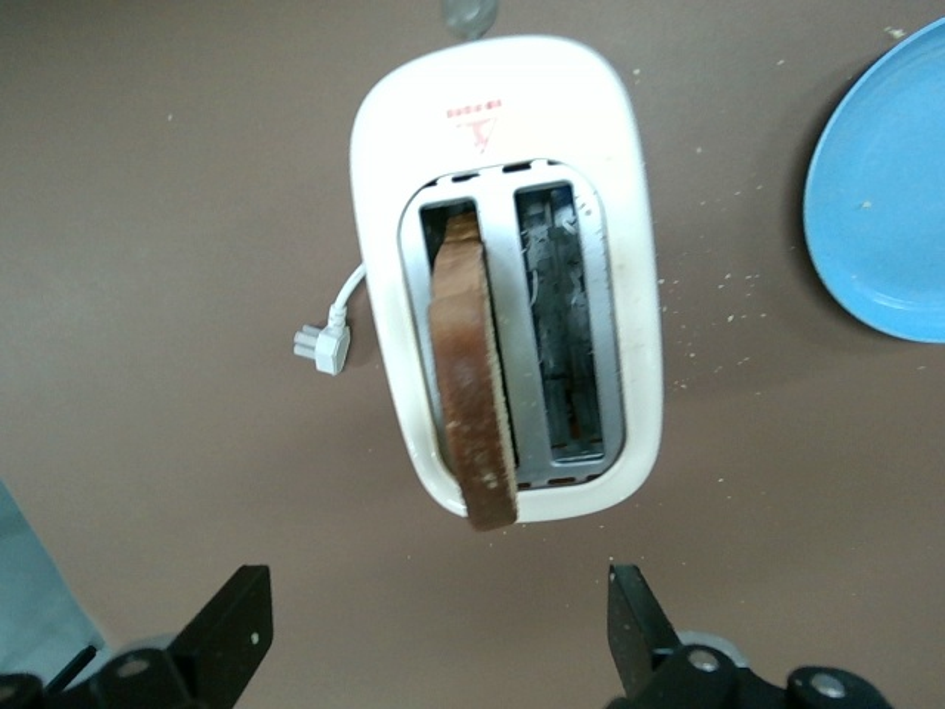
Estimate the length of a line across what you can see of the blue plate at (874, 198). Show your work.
Physical size ≈ 15.9 cm
Edges: (874, 65), (874, 327)
Size in the image = 327 - 65 = 262 px
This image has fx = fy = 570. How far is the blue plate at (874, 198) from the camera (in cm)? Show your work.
Depth = focal length · physical size / size in the image = 570 · 15.9 / 262 = 34.6 cm
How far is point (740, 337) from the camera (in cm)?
40.8
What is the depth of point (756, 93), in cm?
36.3
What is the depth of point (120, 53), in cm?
39.0
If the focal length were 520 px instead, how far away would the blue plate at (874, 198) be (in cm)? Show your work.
Depth = focal length · physical size / size in the image = 520 · 15.9 / 262 = 31.6 cm
